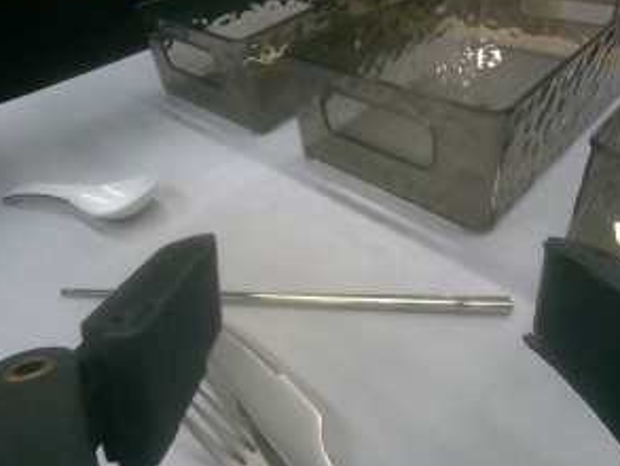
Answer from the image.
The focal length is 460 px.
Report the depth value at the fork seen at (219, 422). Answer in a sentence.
By my estimate, the fork seen at (219, 422) is 19.5 centimetres from the camera.
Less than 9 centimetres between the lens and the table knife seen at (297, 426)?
No
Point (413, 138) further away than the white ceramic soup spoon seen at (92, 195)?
No
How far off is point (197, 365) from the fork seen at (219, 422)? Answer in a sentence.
The distance from the fork seen at (219, 422) to point (197, 365) is 12.2 centimetres.
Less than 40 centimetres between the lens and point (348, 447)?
Yes
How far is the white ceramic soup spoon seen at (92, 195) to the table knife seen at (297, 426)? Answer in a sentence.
Measured point to point, the white ceramic soup spoon seen at (92, 195) and the table knife seen at (297, 426) are 22.3 centimetres apart.
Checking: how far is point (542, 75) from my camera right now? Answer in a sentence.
The range from the camera to point (542, 75) is 38.5 centimetres.
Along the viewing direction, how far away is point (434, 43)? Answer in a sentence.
In this image, the depth of point (434, 43) is roughly 40.1 centimetres.
